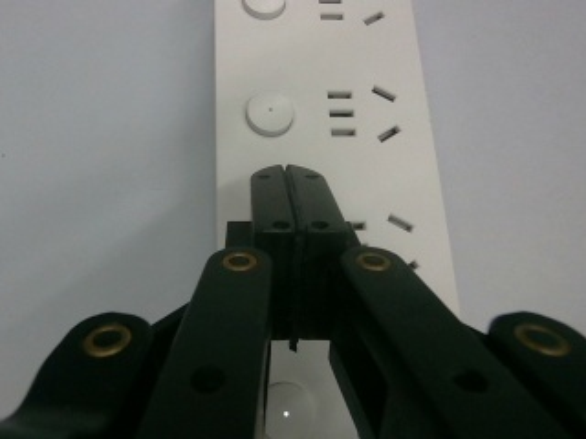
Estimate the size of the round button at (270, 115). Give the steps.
Physical size ≈ 1.5 cm
Edge pixels: (248, 115), (293, 115)
Apparent size = 293 - 248 = 45 px
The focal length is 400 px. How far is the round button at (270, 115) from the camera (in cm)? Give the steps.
Distance from the camera = focal length × physical size / apparent size = 400 × 1.5 / 45 = 13.3 cm
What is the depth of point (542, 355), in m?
0.058
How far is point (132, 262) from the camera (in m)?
0.140
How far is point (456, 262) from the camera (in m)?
0.149
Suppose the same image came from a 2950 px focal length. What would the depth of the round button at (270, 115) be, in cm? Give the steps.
Distance from the camera = focal length × physical size / apparent size = 2950 × 1.5 / 45 = 98.3 cm
